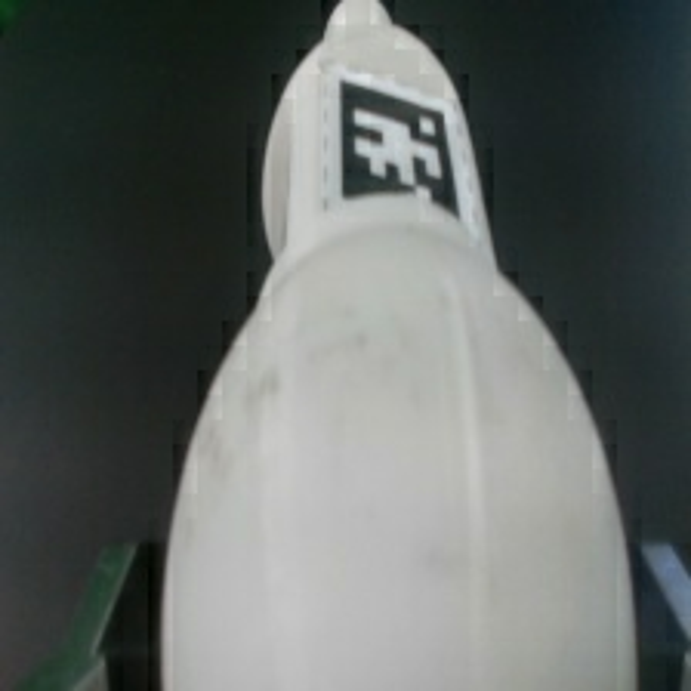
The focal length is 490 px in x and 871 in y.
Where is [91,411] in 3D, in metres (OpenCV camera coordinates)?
(-0.067, 0.010, 0.127)

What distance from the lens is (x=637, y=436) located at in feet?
0.37

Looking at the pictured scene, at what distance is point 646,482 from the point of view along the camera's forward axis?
0.11 metres

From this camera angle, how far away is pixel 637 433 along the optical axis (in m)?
0.11

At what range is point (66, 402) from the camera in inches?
5.06

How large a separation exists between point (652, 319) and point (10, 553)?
0.519ft

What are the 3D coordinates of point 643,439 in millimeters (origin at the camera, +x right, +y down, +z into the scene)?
(66, 13, 111)

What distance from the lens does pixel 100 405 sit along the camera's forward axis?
12.7 centimetres

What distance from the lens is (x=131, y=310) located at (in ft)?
0.45

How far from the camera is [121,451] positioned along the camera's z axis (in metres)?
0.12

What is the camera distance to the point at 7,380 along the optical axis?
13.2cm

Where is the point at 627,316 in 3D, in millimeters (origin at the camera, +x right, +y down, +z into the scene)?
(69, -3, 122)

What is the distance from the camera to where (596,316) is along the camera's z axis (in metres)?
0.12

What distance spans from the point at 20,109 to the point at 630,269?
20.0cm

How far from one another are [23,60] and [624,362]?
0.690 ft

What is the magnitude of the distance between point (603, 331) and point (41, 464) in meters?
0.14

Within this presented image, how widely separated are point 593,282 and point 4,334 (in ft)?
0.53
